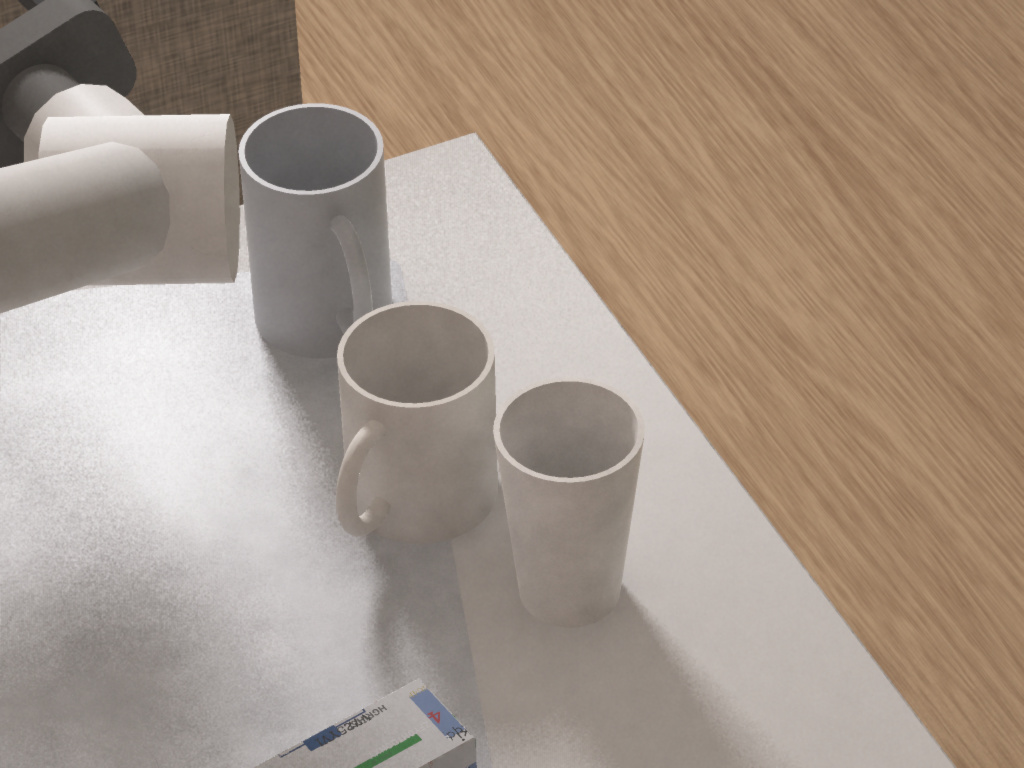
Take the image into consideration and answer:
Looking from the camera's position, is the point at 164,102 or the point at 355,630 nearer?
the point at 355,630

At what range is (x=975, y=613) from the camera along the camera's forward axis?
2377 millimetres

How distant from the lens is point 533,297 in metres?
1.74

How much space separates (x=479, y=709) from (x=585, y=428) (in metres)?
0.14

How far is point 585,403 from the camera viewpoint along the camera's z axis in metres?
1.53

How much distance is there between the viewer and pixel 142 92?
2128 millimetres

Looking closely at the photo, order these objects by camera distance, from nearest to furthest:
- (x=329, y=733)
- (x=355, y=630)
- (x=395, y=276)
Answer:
(x=329, y=733) → (x=355, y=630) → (x=395, y=276)

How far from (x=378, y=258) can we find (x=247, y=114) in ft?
1.73

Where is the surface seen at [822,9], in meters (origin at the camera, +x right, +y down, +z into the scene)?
(0.287, -0.347, 2.930)

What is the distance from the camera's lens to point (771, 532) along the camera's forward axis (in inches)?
63.08

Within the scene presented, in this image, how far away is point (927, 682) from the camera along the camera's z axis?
2328mm

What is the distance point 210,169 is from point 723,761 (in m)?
0.37

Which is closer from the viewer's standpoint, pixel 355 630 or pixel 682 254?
pixel 355 630

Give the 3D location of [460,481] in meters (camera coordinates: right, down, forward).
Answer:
(-0.026, 0.049, 1.578)

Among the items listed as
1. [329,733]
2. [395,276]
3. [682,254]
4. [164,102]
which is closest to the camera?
[329,733]

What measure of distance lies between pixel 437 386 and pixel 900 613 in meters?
0.84

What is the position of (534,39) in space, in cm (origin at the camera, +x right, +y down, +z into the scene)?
(2.1, -31.6, 290.4)

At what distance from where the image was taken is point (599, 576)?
1533 mm

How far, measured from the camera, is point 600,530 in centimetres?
150.5

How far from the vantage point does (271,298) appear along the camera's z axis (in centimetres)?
168.4

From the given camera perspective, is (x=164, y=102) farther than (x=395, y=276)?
Yes

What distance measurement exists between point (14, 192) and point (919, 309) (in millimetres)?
1400

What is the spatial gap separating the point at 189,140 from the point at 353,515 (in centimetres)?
21.0
